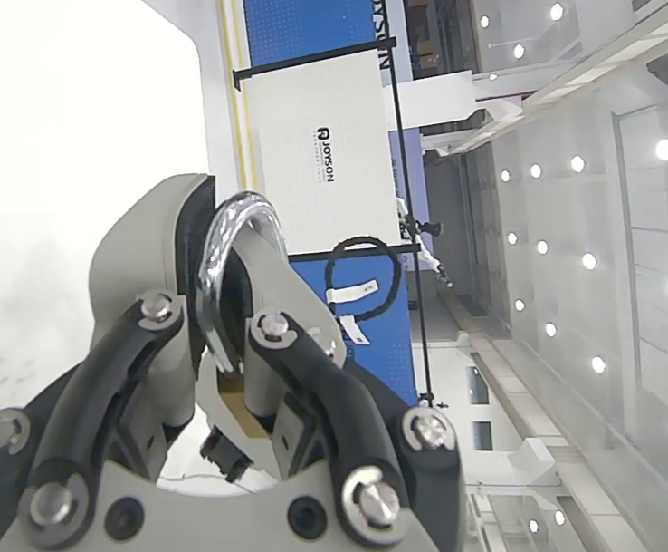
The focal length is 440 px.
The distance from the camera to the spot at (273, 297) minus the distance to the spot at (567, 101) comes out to -486 cm.
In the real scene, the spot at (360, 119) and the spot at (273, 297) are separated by 307 cm, point to point.
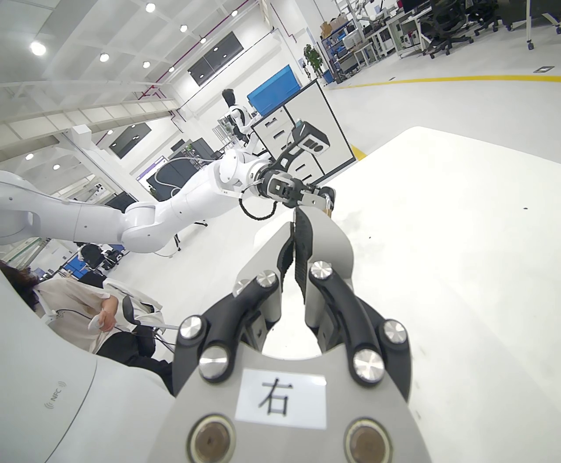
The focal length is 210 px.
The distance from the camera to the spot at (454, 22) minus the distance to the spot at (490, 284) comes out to 262 cm.
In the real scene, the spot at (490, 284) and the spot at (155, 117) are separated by 720 cm, point to point.
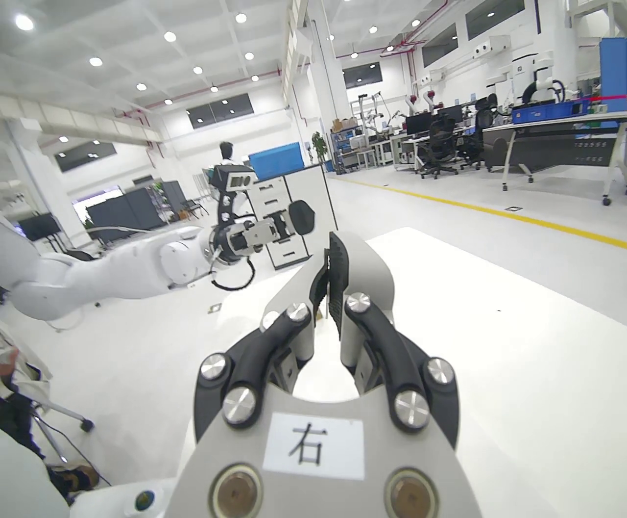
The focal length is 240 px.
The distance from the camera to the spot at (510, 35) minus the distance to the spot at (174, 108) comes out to -160 cm.
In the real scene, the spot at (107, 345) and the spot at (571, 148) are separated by 488 cm, point to point.
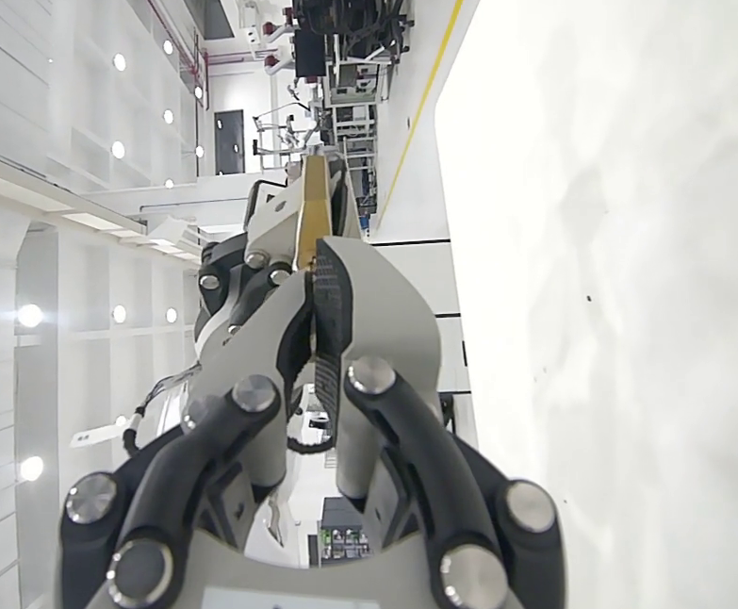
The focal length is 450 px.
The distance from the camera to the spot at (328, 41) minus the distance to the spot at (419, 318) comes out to 424 cm.
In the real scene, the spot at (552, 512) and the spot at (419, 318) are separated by 4 cm, point to point.
